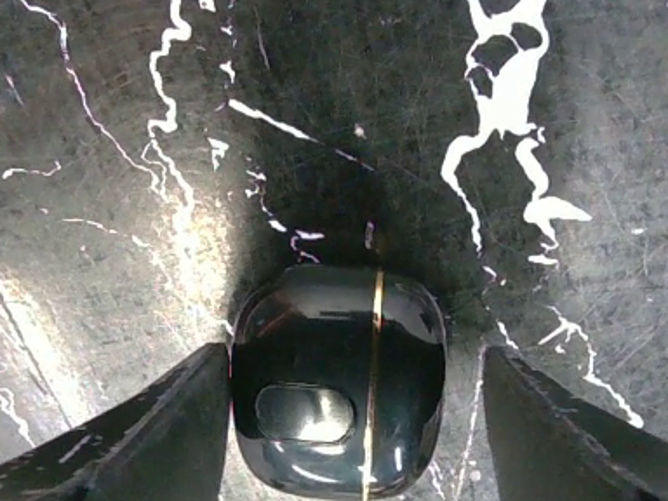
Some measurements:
Q: Tell me how wide the charging case is. [millimetres]
A: 44 mm
Q: What's the depth to the charging case? [millimetres]
A: 134 mm
Q: How much distance separates the camera from the glossy table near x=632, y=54? [millimetres]
A: 132 mm
